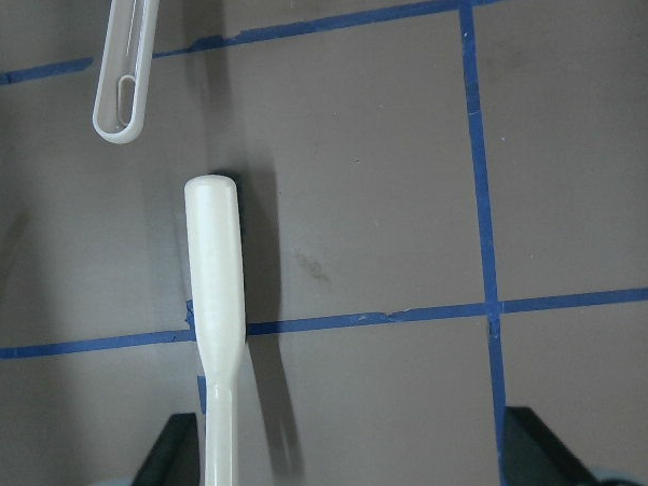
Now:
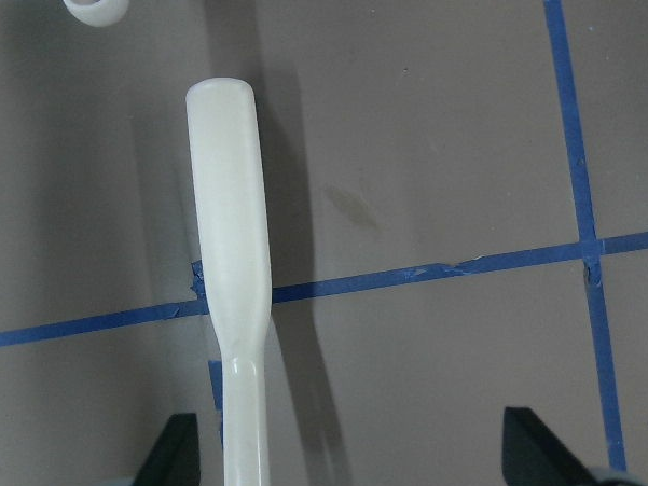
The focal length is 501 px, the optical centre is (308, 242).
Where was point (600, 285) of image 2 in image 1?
[498, 336]
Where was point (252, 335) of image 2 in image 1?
[229, 368]
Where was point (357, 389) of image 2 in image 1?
[311, 404]
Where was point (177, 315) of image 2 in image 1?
[173, 340]
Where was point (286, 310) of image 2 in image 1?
[259, 341]
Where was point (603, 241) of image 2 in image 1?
[502, 303]
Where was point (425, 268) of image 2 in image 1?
[366, 316]
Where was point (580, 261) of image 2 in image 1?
[484, 317]
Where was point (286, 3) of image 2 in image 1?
[266, 102]
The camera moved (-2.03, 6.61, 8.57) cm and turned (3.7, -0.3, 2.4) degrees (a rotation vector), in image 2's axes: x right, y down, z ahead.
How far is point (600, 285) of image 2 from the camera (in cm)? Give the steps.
In image 1: (498, 336)
Lens distortion: small
Corrected for the turn = (498, 336) rotated by (-3.7, 0.3, -2.4) degrees = (508, 362)
Disparity in x = 508 - 600 = -92 px
Pixels from centre = 508 - 308 = 200 px
Depth = (focal length · move right - pixels from centre · move ahead) / disparity = (501 · (-2.03) - 200 · 8.57) / (-92) = (-1017.03 - 1714) / (-92) = -2731.03 / (-92) = 29.7 cm
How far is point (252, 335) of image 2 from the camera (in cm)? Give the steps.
In image 1: (229, 368)
Lens distortion: small
Corrected for the turn = (229, 368) rotated by (-3.7, 0.3, -2.4) degrees = (236, 406)
Disparity in y = 406 - 335 = 71 px
Pixels from centre = 406 - 242 = 164 px
Depth = (focal length · move down - pixels from centre · move ahead) / disparity = (501 · 6.61 - 164 · 8.57) / 71 = (3311.61 - 1405.48) / 71 = 1906.13 / 71 = 26.8 cm
